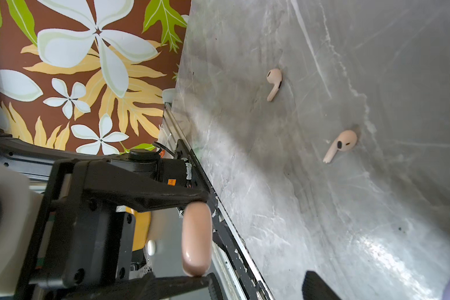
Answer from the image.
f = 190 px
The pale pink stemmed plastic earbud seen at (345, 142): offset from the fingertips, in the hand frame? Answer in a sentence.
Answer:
Move 9.1cm right, 4.0cm up and 8.3cm forward.
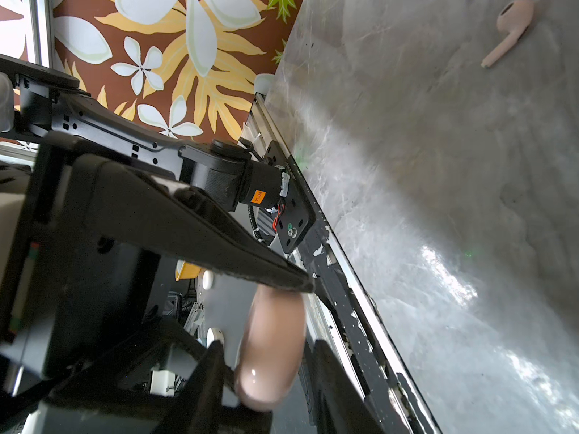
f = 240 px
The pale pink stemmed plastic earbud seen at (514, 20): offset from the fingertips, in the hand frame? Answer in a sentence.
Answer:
Move 14.9cm right, 12.1cm up and 11.7cm forward.
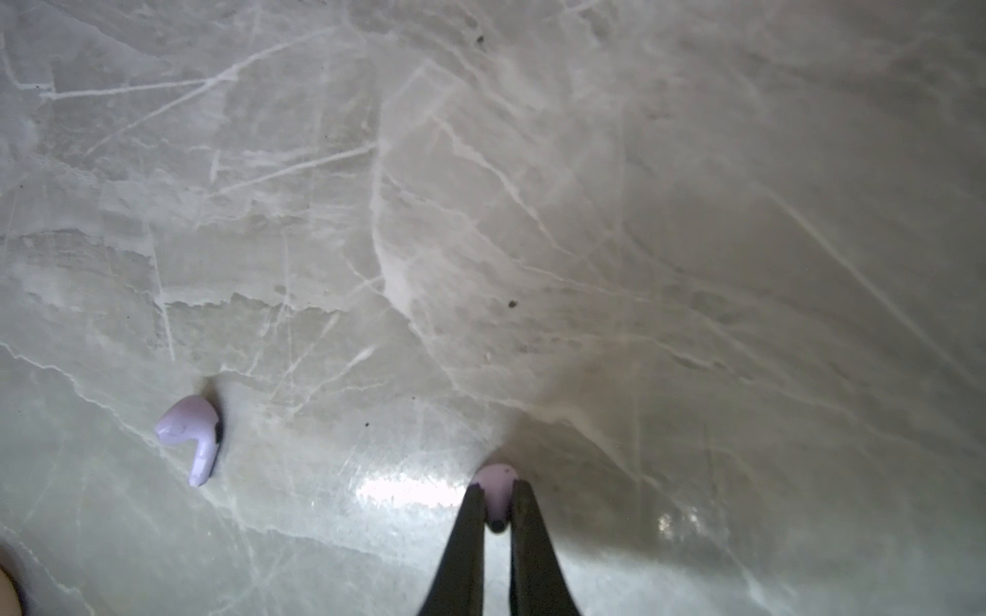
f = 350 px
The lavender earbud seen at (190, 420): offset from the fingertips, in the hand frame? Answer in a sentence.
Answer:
Move 10.6cm left, 0.1cm up and 2.8cm forward.
